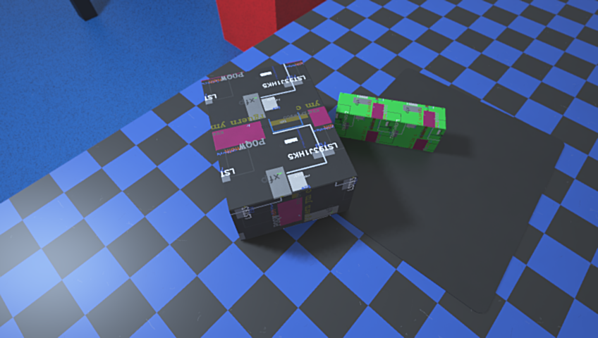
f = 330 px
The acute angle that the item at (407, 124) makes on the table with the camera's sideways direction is 12 degrees.
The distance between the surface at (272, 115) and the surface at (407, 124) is 0.152 m.
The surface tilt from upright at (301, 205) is 0 degrees.
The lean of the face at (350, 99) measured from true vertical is 90 degrees.
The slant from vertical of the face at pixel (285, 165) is 90 degrees.
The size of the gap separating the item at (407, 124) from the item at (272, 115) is 0.020 m.
